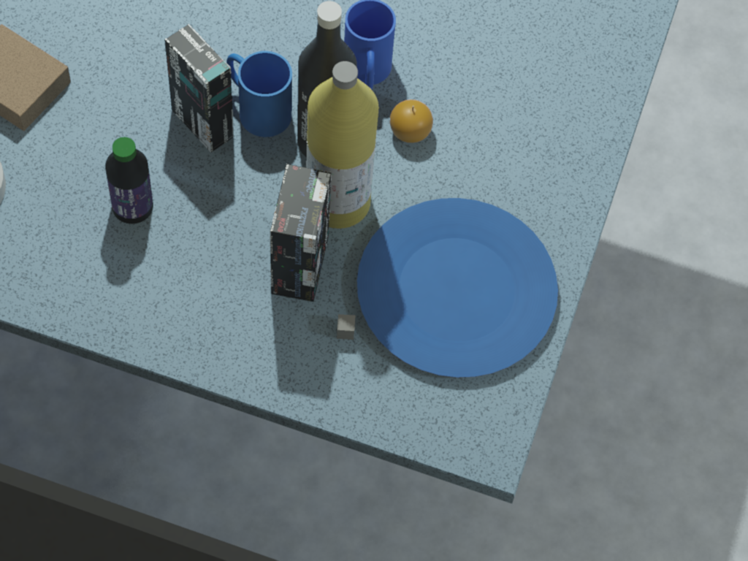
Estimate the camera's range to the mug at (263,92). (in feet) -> 8.3 feet
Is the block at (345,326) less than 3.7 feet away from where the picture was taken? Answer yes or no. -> no
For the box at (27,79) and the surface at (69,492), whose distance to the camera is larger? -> the box at (27,79)
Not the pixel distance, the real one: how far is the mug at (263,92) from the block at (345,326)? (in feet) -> 1.3 feet
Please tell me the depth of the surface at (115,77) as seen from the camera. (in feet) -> 8.3 feet
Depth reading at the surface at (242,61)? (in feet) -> 8.0 feet
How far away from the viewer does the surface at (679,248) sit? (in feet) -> 10.3 feet
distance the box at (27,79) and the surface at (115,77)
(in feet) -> 0.4 feet
